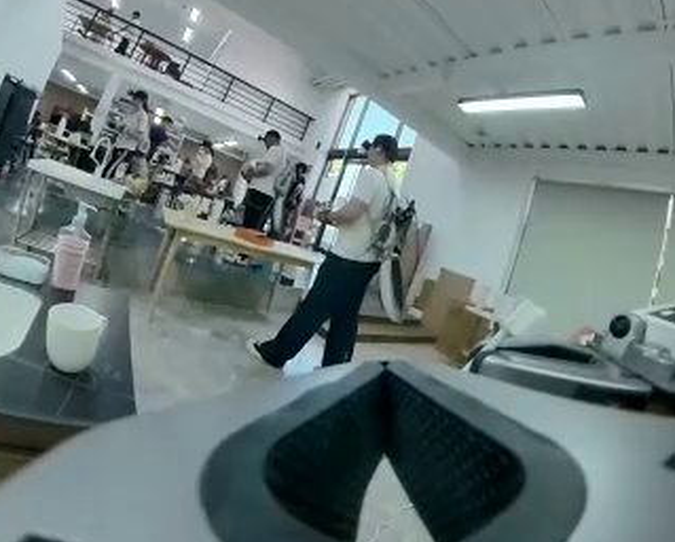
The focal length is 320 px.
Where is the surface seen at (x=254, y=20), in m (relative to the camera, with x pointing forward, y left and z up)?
(2.218, 0.787, 2.109)

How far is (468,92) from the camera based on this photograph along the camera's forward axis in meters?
2.530

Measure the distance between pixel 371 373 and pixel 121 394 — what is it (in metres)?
0.470

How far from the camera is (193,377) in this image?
68.25 inches

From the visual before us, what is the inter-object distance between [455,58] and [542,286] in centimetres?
257.3

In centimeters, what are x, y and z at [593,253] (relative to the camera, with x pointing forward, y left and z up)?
(271.2, -264.1, 8.7)

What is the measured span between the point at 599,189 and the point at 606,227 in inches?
17.25

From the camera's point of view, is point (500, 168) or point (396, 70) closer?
point (396, 70)

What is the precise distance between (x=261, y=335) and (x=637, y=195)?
382.9 centimetres

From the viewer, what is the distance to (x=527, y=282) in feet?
10.711

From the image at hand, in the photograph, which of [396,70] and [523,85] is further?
[396,70]

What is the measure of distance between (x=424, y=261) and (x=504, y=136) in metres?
1.960

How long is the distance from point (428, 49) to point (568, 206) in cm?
230.6

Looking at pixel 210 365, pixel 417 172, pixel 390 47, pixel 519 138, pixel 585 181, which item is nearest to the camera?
pixel 210 365

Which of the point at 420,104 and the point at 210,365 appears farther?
the point at 420,104

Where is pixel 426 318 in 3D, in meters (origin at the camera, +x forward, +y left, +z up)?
(4.048, -1.128, -0.636)

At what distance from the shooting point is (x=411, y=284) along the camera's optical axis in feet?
14.361

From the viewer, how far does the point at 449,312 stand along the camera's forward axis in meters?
3.565

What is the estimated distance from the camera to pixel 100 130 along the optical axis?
15.564 feet

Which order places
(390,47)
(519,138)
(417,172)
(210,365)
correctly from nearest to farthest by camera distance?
(210,365), (390,47), (519,138), (417,172)

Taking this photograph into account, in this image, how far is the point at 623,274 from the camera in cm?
246.6

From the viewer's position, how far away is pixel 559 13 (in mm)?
1262

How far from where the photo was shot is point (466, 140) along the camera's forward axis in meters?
3.761
